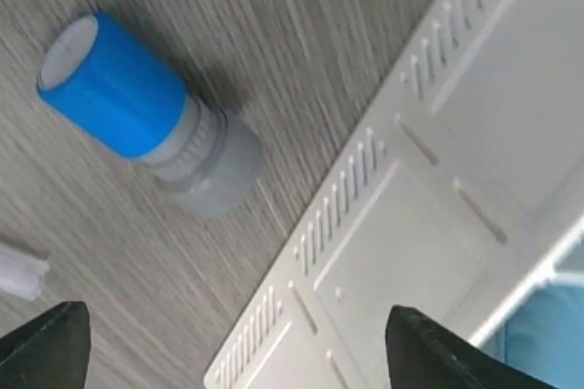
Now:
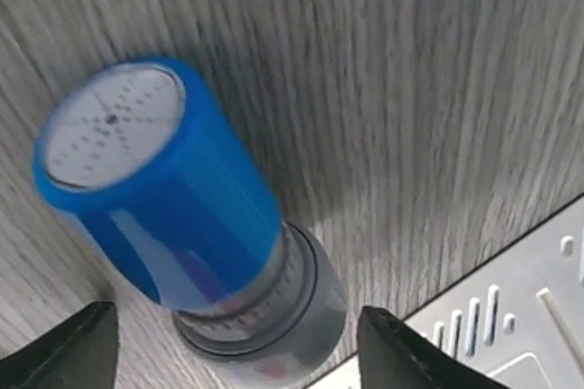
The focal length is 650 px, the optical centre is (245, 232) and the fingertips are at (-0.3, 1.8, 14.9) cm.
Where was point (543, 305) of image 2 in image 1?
[398, 126]
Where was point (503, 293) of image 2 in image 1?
[376, 131]
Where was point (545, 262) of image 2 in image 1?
[395, 97]
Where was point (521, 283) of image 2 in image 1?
[385, 119]
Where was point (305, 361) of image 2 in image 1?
[234, 183]
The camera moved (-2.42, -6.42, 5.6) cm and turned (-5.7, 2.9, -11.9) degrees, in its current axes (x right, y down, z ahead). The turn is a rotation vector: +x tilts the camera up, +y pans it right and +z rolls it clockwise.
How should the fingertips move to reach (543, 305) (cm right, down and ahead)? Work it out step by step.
Same point in image 1: (398, 126)
Lens distortion: small
With the camera's turn undone = (398, 126) rotated by (5.7, -2.9, 11.9) degrees = (392, 91)
Shift in y = 91 - 305 = -214 px
Pixels from centre = 91 - 232 = -141 px
Depth = (focal length · move down - pixels from centre · move ahead) / shift = (650 · (-6.42) - (-141) · 5.6) / (-214) = (-4173 - (-789.6)) / (-214) = -3383.4 / (-214) = 15.8 cm
Right of the camera = (x - centre x) · depth / focal length = (543 - 245) · 15.8 / 650 = 7.2 cm
Down from the camera = (y - centre y) · depth / focal length = (305 - 232) · 15.8 / 650 = 1.8 cm
From the fingertips = (right, down, depth) - fingertips = (7.2, 1.8, 15.8) - (-0.3, 1.8, 14.9) = (7.5, 0.0, 0.9) cm
Between the fingers? no
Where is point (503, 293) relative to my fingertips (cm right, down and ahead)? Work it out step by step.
Same point in image 1: (376, 131)
Lens distortion: small
With the camera's turn undone = (376, 131) rotated by (5.7, -2.9, 11.9) degrees = (369, 92)
Shift in y = 92 - 293 = -201 px
Pixels from centre = 92 - 232 = -140 px
Depth = (focal length · move down - pixels from centre · move ahead) / shift = (650 · (-6.42) - (-140) · 5.6) / (-201) = (-4173 - (-784)) / (-201) = -3389 / (-201) = 16.9 cm
Right of the camera = (x - centre x) · depth / focal length = (503 - 245) · 16.9 / 650 = 6.7 cm
Down from the camera = (y - centre y) · depth / focal length = (293 - 232) · 16.9 / 650 = 1.6 cm
From the fingertips = (right, down, depth) - fingertips = (6.7, 1.6, 16.9) - (-0.3, 1.8, 14.9) = (7.0, -0.2, 2.0) cm
Between the fingers? no
